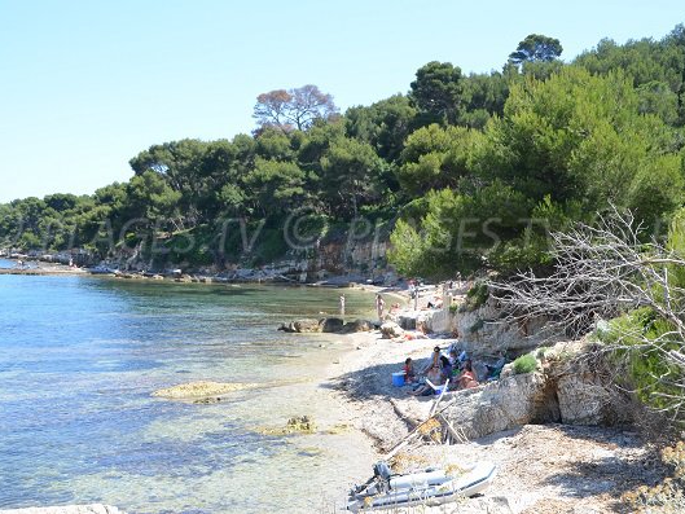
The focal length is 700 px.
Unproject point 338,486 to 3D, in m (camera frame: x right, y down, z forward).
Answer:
(-0.07, 4.36, 13.39)

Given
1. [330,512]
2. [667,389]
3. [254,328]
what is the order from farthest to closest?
1. [254,328]
2. [330,512]
3. [667,389]

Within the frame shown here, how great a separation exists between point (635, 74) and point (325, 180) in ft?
99.4

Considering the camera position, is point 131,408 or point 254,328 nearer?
point 131,408

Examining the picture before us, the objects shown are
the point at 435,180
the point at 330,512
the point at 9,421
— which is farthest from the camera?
the point at 435,180

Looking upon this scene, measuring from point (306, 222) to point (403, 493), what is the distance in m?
67.0

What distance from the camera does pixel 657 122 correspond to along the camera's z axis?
2357 centimetres

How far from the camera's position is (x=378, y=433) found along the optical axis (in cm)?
1684

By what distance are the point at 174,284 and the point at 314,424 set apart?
58.1 meters

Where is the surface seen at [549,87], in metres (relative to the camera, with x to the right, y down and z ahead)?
(6.55, -5.37, 22.24)

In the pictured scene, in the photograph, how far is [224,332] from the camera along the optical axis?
117 feet

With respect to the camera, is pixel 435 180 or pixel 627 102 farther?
pixel 435 180

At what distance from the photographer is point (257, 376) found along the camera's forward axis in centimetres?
2432

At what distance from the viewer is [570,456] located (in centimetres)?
1206

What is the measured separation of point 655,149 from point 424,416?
41.4 feet

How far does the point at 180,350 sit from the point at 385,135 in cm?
4674

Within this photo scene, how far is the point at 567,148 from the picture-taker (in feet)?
68.1

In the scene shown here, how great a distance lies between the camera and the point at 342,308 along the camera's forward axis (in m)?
42.4

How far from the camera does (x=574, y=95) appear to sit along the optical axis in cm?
2170

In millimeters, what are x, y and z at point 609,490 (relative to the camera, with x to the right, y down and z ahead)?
(3950, 3451, 10410)

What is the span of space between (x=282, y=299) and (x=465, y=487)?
43.5m

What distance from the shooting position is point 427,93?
69.1 meters

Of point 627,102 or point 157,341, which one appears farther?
point 157,341
